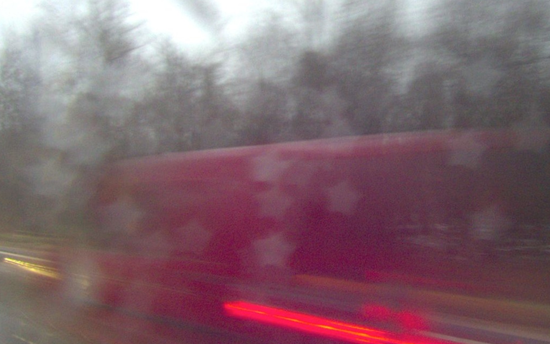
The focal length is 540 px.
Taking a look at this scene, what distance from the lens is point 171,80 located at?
117 ft

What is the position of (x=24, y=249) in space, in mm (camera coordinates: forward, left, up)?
(15388, 6956, -2103)

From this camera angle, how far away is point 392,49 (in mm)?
2344

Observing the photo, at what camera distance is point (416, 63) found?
7.72 feet

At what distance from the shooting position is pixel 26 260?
1257 centimetres

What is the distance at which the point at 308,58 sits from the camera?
8.00ft

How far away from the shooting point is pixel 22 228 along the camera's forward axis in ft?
89.7

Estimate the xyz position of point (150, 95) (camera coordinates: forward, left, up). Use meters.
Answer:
(31.69, 7.09, 4.27)

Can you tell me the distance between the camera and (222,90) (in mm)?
31016

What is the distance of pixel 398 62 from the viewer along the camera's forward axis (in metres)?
2.33

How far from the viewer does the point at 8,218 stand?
28684mm
